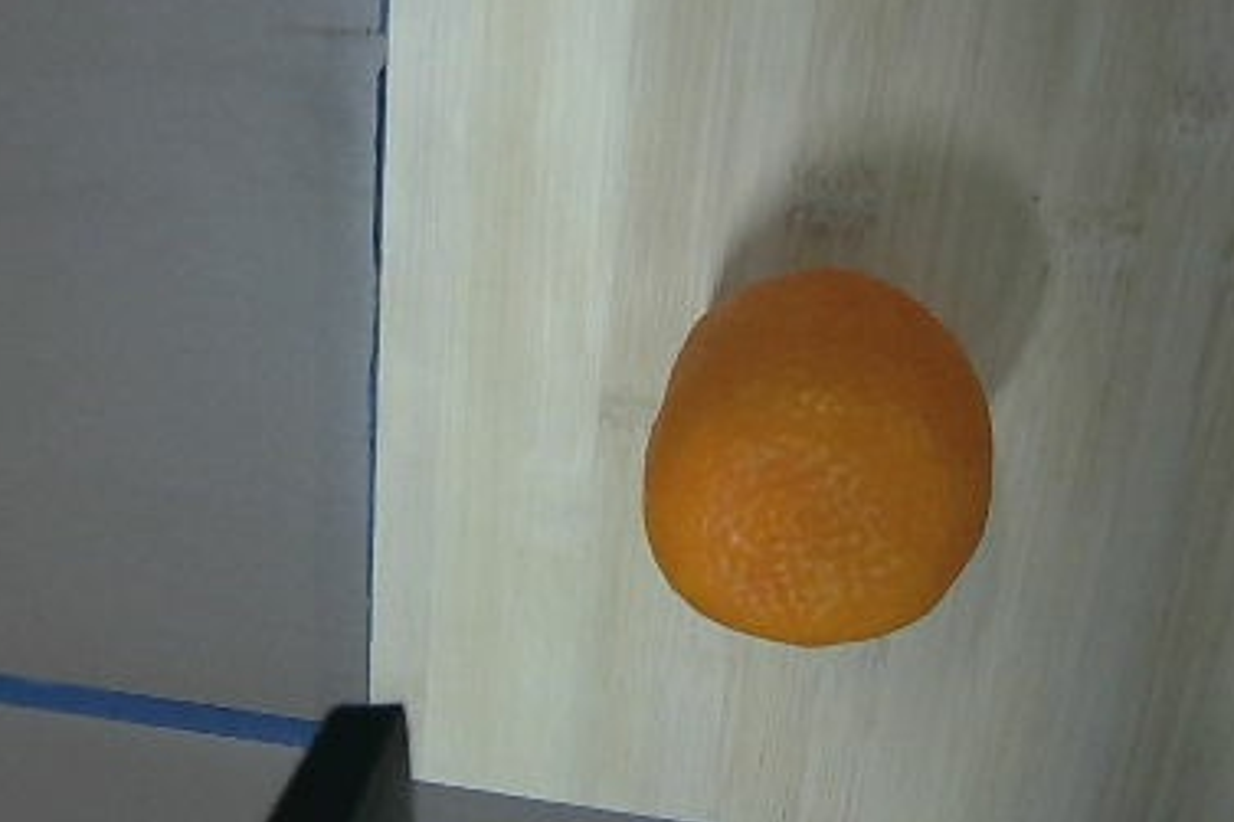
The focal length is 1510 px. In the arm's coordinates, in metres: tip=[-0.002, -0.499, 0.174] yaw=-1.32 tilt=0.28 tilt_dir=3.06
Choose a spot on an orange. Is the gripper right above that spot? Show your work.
Orange: pixel (819, 450)
Spot straight below the gripper: (876, 195)
Gap right in the image ≈ -0.009 m
Gap up in the image ≈ -0.023 m
Image right, in the arm's axes = (cos(yaw), sin(yaw)) = (cos(-1.32), sin(-1.32)) = (0.248, -0.969)
Image up, in the arm's axes = (-sin(yaw), cos(yaw)) = (0.969, 0.248)
Move = gap right × image right + gap up × image up = -0.009 × (0.248, -0.969) + (-0.023) × (0.969, 0.248) = (-0.025, 0.003) m
New position = tip + move = (-0.002, -0.499) + (-0.025, 0.003) = (-0.027, -0.496) m
Distance to move = √((-0.025)² + 0.003²) = 0.025 m
Lined up (within 0.02 m)? 0.025 ≥ 0.02, so no
